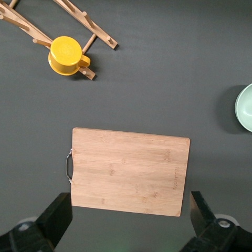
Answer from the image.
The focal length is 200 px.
For the fingers to line up with the rectangular wooden cutting board at pixel 130,172, the hand should shift 3.2 centimeters to the left.
Along the gripper's pointing direction, the rectangular wooden cutting board at pixel 130,172 lies ahead of the fingertips by 41.5 centimeters.
